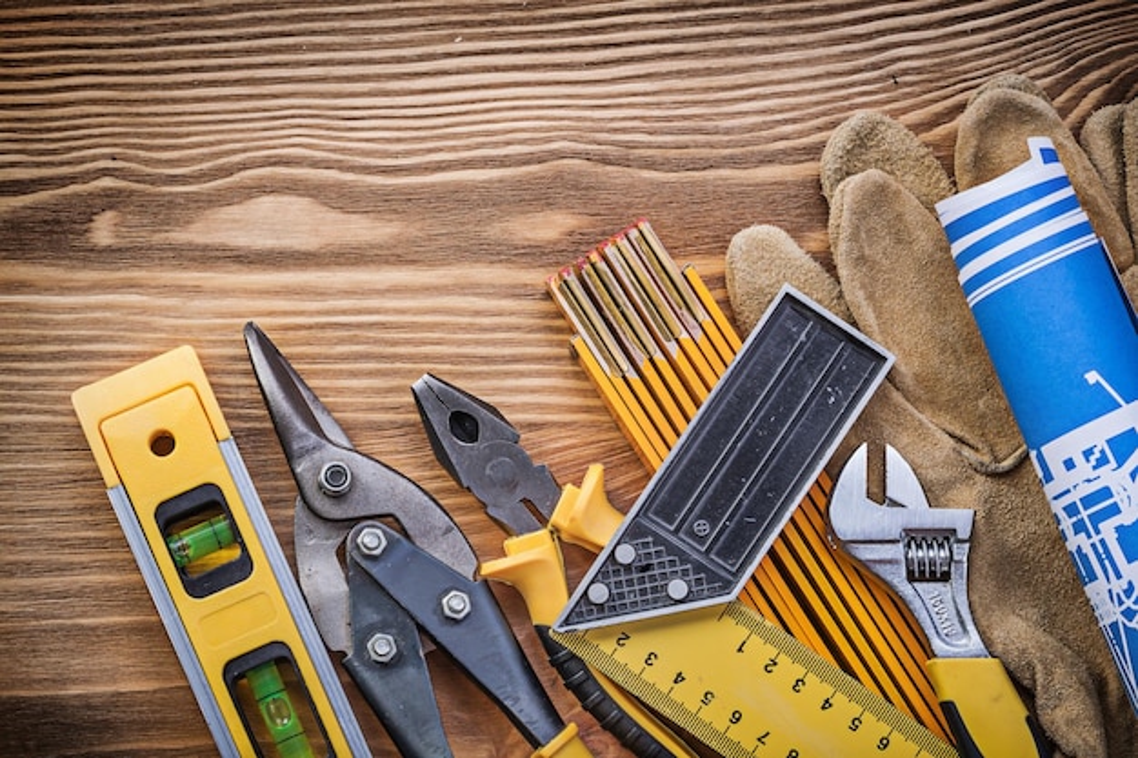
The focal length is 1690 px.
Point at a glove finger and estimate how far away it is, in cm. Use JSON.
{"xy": [918, 315], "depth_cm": 48.8}
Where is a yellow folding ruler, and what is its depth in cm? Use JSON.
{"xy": [657, 404], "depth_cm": 48.8}
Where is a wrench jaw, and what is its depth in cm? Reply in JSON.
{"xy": [909, 549], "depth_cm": 47.0}
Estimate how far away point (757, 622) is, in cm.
46.8
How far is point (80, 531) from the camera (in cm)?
47.8
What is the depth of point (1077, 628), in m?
0.477
